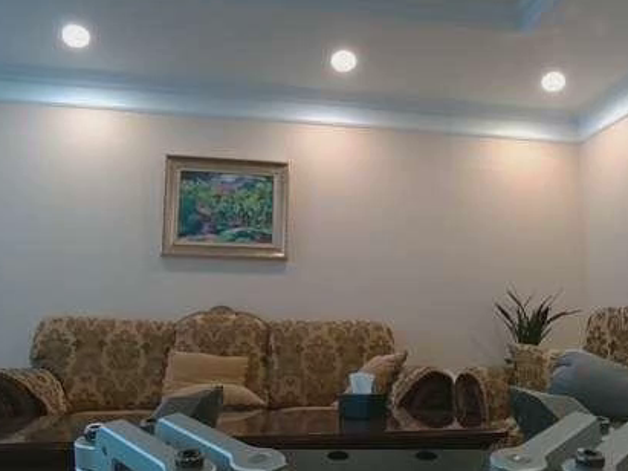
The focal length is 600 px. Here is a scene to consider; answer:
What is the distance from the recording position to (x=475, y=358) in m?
3.871

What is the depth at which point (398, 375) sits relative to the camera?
3092 mm

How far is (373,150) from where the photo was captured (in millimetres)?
4202

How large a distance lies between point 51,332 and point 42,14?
1.725 m

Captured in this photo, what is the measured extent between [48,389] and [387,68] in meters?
2.712

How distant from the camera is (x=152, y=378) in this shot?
3296 mm

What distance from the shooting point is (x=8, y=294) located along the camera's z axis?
3.574m

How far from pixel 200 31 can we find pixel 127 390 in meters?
2.048

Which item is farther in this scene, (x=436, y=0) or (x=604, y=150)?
(x=604, y=150)

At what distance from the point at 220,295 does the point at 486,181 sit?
2.058 metres

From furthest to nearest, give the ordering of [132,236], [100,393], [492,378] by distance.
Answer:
1. [132,236]
2. [100,393]
3. [492,378]

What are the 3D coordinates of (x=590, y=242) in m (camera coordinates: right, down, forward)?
(2.017, 0.050, 4.283)

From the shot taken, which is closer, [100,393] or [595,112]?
[100,393]

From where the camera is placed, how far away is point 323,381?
3.419 meters

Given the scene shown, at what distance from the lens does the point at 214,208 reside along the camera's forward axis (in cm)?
390.3

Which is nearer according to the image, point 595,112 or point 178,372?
point 178,372

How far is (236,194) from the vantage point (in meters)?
3.943

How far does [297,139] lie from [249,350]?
1494 millimetres

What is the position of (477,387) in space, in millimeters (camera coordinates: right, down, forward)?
(754, 702, 2707)

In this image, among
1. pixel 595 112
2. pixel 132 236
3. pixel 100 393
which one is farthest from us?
pixel 595 112

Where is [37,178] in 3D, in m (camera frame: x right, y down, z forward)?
(-1.699, -0.351, 3.759)

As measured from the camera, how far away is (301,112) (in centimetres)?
416.1

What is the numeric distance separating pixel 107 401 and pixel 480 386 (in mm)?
1861
